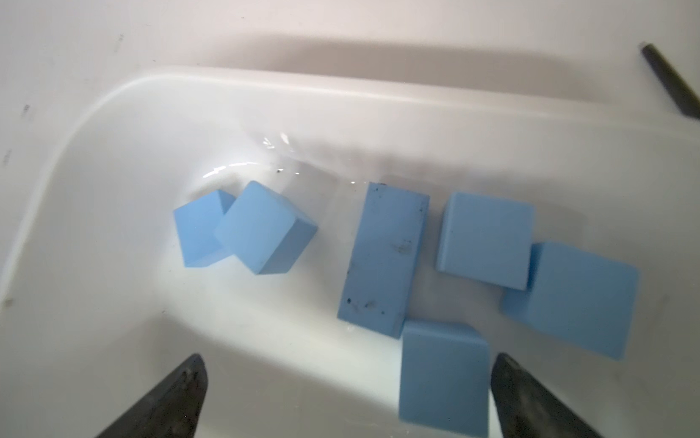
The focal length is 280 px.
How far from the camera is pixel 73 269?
125mm

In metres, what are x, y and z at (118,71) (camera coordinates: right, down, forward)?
(-0.167, -0.100, 0.201)

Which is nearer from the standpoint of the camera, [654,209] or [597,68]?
[654,209]

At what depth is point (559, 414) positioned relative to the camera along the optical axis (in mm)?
71

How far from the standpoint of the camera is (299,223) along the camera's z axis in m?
0.127

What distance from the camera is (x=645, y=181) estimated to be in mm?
85

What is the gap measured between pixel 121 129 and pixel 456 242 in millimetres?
147

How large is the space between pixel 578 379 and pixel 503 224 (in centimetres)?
7.2

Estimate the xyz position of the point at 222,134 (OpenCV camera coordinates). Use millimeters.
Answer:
(-63, -40, 141)

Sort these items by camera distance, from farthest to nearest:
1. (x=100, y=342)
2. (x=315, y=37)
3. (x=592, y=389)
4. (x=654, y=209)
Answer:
(x=315, y=37), (x=100, y=342), (x=592, y=389), (x=654, y=209)

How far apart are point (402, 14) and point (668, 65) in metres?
0.130

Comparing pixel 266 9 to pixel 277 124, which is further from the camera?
pixel 266 9

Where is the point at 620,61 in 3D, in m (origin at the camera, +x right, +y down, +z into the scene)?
(0.131, -0.072, 0.136)

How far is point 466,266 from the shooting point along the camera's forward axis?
0.353 ft

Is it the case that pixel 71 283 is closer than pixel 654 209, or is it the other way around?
pixel 654 209

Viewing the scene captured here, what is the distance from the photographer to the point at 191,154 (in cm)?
15.1

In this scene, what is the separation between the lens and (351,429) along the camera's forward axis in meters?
0.135

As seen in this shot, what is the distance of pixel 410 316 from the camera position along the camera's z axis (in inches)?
5.37

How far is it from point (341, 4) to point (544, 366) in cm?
20.8

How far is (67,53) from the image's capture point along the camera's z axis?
0.703 ft

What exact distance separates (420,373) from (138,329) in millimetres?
150

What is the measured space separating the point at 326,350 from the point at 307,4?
7.54 inches

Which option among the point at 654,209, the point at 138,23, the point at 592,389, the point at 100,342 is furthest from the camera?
the point at 138,23
